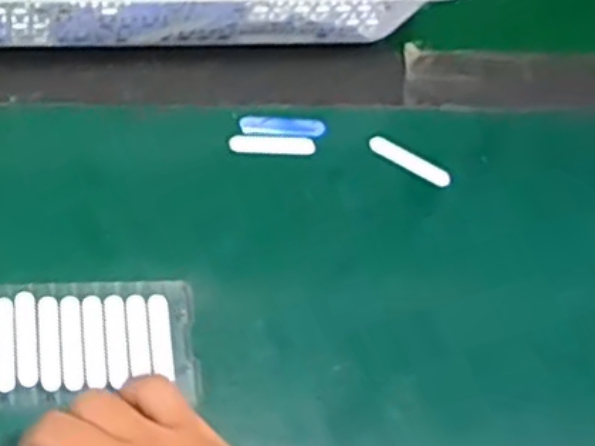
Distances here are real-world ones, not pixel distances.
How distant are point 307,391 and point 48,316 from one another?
144 millimetres

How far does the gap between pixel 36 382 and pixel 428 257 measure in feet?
0.808

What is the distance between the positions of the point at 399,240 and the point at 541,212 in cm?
10.1

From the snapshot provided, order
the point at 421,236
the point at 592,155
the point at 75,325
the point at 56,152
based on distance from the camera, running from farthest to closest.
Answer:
the point at 592,155 → the point at 421,236 → the point at 56,152 → the point at 75,325

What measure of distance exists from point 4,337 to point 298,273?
173mm

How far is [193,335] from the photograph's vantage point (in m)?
0.461

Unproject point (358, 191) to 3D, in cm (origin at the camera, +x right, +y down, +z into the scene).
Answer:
(3.2, -1.8, 54.7)

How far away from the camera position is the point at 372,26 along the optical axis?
58.1 centimetres

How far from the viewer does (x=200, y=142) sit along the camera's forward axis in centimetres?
52.9

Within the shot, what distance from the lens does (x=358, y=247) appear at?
52.7 cm

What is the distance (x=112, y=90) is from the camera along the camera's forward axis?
1.726 ft

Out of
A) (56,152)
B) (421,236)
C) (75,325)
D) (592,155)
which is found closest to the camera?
(75,325)

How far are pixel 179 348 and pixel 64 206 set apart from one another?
0.358 feet

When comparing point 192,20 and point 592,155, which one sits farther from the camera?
point 592,155

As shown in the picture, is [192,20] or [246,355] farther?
[192,20]

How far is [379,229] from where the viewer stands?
540mm

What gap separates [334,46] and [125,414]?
0.309 meters

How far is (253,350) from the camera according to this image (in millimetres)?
471

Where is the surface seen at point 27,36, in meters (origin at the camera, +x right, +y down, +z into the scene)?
(-0.161, -0.114, 0.505)

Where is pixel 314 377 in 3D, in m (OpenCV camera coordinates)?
(0.008, 0.084, 0.477)

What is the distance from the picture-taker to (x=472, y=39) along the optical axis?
116.1 centimetres

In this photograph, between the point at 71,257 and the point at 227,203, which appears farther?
the point at 227,203

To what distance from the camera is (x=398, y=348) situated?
1.666ft
